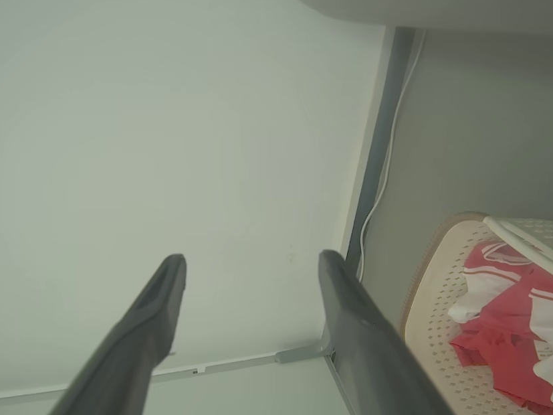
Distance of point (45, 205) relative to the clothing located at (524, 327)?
Approximately 0.852 m
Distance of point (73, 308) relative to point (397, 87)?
Approximately 0.947 m
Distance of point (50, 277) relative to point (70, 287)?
Approximately 0.052 m
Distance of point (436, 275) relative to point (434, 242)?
Approximately 0.068 m
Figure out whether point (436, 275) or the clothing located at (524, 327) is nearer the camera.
The clothing located at (524, 327)
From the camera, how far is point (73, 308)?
Approximately 0.788 m
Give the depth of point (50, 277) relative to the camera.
Approximately 0.735 m
